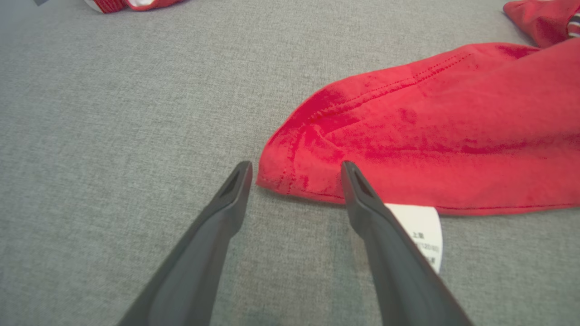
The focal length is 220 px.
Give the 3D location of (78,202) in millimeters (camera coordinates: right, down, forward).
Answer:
(-110, 24, 112)

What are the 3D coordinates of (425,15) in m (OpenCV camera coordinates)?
(0.139, -0.144, 0.219)

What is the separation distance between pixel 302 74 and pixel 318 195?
0.092 meters

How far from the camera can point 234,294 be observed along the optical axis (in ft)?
0.327

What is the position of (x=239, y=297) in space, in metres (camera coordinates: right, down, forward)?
(-0.023, 0.064, 0.099)

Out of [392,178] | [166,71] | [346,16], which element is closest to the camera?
[392,178]

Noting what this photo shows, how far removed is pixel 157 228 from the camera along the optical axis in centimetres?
10.9

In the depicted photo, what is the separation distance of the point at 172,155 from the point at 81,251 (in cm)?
6.2

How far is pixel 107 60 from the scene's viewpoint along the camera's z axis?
160 mm

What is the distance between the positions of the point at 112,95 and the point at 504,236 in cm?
25.0

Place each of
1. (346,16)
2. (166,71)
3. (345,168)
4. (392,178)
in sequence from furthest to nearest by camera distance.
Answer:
(346,16)
(166,71)
(392,178)
(345,168)

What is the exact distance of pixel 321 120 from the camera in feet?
0.427

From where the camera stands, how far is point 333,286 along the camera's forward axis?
0.337 feet

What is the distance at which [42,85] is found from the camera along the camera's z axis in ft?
0.480

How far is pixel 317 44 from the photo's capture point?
7.02 inches

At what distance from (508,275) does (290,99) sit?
0.155m

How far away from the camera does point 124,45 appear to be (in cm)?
16.9

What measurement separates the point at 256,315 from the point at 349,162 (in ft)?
0.264

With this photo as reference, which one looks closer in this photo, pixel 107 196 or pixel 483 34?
pixel 107 196

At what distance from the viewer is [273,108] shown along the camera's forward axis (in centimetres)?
14.4

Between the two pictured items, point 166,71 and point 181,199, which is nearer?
point 181,199

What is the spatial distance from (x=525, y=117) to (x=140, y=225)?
208 mm

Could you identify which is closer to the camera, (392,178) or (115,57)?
(392,178)
